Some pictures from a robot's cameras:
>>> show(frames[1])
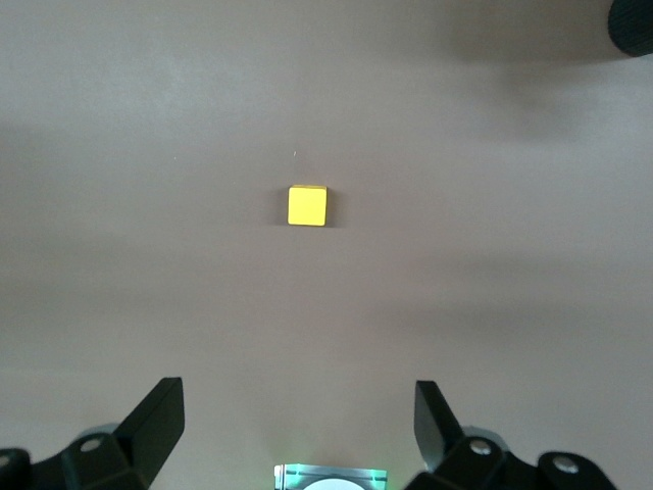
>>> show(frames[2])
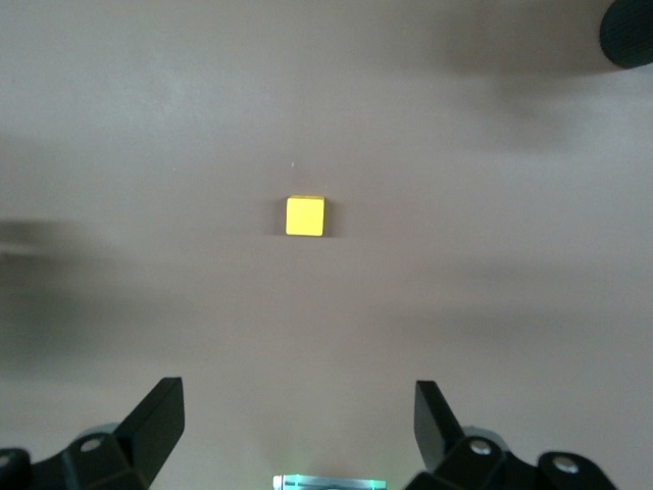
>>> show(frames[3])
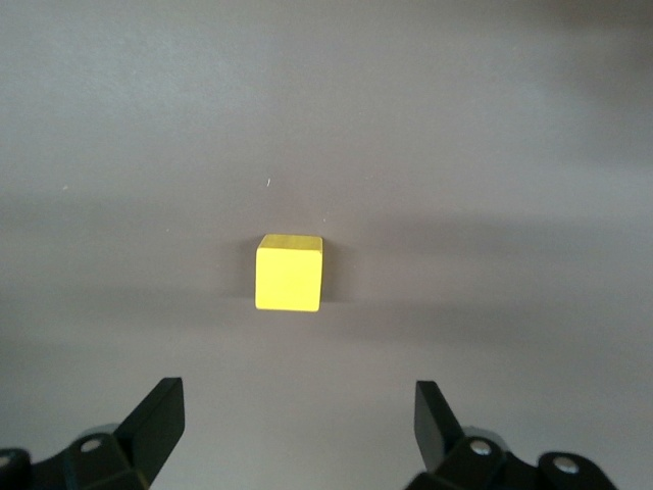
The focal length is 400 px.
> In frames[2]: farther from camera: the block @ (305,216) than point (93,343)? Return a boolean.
False
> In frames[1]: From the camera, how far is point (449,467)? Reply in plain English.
Roughly 9.8 cm.
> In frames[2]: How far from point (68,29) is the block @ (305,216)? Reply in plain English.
Just about 41.5 cm.
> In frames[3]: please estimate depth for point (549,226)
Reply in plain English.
It's roughly 33.6 cm from the lens.
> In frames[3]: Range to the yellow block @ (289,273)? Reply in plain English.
The camera is 30.0 cm from the yellow block @ (289,273).
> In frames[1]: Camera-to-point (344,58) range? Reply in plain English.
53.0 cm, roughly.
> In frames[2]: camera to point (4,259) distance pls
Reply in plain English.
60.9 cm.
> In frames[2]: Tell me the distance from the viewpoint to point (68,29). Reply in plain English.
The depth is 53.6 cm.
